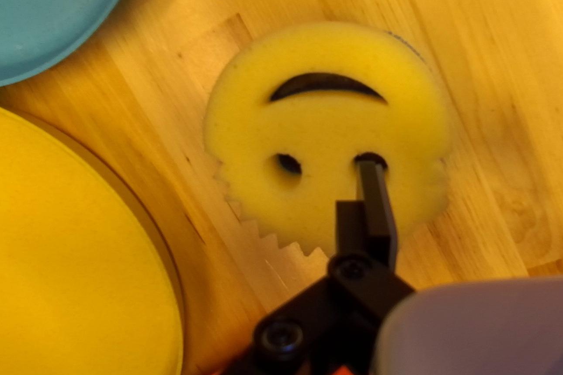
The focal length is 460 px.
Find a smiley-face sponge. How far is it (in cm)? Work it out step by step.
Position in the image: (328, 94)
Edge pixels: (221, 164), (445, 105)
Apparent size = sqrt((445 - 221)**2 + (164 - 105)**2) = 232 px
True size ~ 9.4 cm
Distance from the camera = focal length * true size / apparent size = 460 * 9.4 / 232 = 18.6 cm
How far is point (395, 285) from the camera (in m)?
0.097
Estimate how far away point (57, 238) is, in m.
0.273
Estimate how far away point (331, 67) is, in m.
0.177
